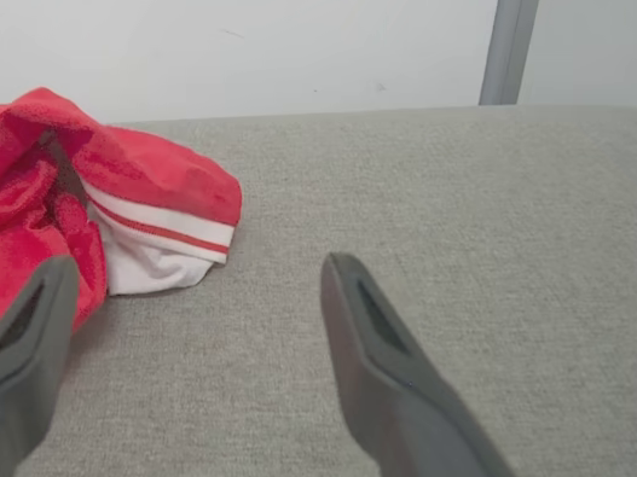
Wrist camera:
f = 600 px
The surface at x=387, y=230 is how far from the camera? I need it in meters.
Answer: around 0.311 meters
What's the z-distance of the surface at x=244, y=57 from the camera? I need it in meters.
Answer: around 0.560 meters
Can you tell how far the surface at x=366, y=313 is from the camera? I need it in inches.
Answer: around 3.7 inches
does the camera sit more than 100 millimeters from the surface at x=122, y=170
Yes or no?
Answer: yes
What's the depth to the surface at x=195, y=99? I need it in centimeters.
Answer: around 57.4 centimeters
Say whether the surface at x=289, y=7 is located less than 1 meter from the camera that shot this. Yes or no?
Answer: yes
